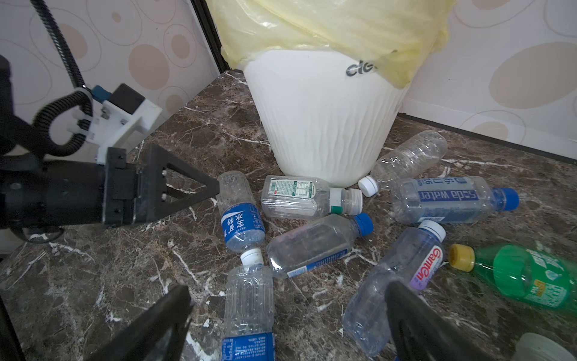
[request] If this image were shown on a transparent display and viewed from its back, is the white cap seen at 431,226 to the left or right of the bottle seen at 321,241?
[reply] left
[request] Which half of the photo would you search to find the white cap seen at 431,226, left or right?
[reply] right
